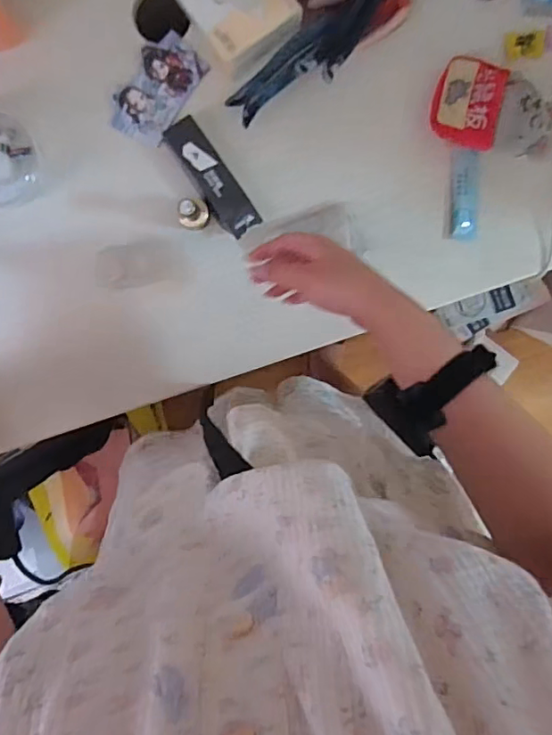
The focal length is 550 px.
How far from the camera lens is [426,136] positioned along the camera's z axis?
0.616 m

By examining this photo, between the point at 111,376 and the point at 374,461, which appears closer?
the point at 374,461

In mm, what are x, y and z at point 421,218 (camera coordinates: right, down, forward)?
(170, -175, 640)

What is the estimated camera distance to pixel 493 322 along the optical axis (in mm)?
1395

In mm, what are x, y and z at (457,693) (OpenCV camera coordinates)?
(63, 114, 201)

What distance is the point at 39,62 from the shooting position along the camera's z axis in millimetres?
592

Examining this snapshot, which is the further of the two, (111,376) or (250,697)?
(111,376)

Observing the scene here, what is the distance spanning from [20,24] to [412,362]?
0.559m

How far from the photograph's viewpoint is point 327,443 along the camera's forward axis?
1.593ft

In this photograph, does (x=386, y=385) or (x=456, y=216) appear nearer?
(x=386, y=385)

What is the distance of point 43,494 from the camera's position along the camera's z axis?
1046 millimetres

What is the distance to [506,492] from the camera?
0.389m

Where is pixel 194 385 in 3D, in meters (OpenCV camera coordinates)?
(-0.097, 0.021, 0.655)

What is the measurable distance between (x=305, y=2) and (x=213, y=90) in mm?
130

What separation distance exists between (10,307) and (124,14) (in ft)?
1.179

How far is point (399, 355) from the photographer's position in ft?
1.455

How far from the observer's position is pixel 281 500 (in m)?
0.299

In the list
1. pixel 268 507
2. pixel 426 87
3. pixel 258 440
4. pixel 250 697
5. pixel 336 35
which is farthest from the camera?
pixel 426 87

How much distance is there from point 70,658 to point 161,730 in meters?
0.059

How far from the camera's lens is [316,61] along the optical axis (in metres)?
0.546

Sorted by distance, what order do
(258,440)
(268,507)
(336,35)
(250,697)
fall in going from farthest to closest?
(336,35) > (258,440) > (268,507) > (250,697)

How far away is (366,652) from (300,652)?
3.7 cm

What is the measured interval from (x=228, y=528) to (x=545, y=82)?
0.604 metres
